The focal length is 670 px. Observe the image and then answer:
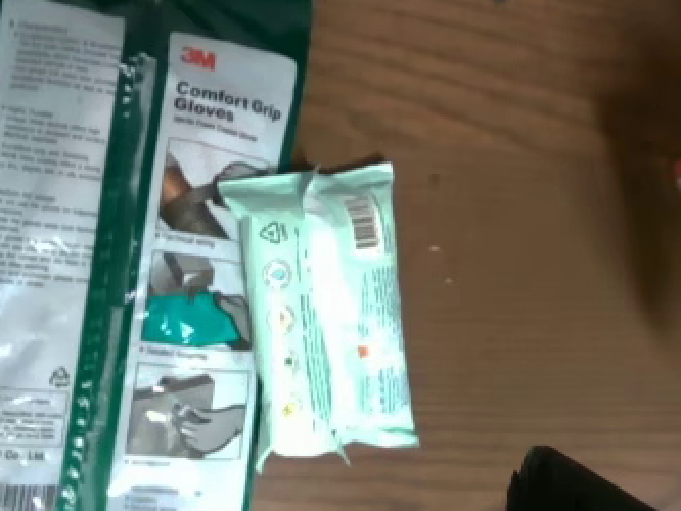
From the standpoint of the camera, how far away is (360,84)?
324mm

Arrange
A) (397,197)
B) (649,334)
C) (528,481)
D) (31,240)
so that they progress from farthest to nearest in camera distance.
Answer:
(649,334), (397,197), (31,240), (528,481)

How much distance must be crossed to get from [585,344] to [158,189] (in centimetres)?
24.8

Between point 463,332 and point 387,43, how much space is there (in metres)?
0.15

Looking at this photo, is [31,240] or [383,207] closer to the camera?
[31,240]

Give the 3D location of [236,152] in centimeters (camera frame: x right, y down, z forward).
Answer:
(-4.6, -4.5, 28.4)

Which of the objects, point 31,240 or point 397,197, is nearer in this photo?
point 31,240

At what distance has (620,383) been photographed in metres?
0.39

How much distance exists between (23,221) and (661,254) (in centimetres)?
34.2

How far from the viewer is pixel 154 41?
271 millimetres

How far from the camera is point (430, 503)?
1.128 ft

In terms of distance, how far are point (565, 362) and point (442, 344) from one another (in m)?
0.08

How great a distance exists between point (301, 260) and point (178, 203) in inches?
2.25

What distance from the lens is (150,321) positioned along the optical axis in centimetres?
26.9

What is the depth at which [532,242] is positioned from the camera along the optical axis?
1.206 ft

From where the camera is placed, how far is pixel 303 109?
0.31m

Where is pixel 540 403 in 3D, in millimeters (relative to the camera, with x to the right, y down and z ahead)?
(104, 78, 371)

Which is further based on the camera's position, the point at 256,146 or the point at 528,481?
the point at 256,146

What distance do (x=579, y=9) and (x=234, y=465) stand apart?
0.979 ft

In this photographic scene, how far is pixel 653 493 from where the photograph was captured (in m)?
0.41

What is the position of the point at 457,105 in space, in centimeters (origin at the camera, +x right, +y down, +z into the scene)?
(5.7, -7.6, 34.7)

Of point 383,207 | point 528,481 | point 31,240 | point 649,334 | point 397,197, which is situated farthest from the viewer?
point 649,334

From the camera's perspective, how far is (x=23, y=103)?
250 millimetres
